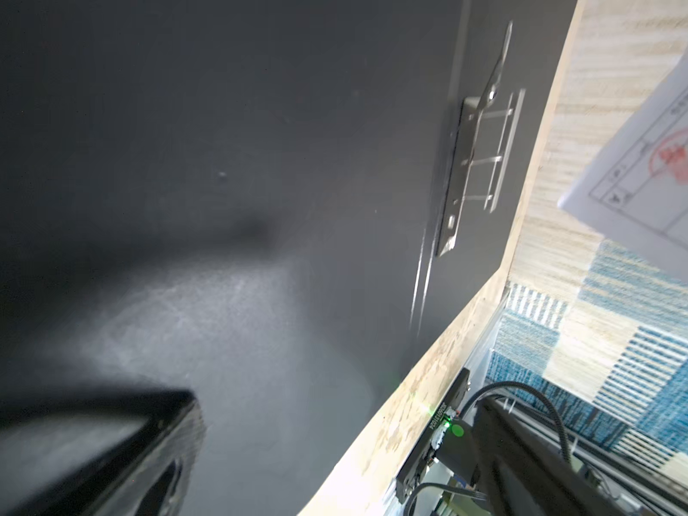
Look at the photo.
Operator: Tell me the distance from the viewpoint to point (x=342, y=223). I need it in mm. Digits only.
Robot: 114
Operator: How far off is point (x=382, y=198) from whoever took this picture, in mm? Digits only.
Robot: 128
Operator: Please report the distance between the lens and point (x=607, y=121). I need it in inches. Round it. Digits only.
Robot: 16
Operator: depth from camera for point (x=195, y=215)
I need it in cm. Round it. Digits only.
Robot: 7
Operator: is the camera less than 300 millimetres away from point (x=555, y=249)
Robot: No
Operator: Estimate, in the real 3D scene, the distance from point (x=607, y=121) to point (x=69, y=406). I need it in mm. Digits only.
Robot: 581
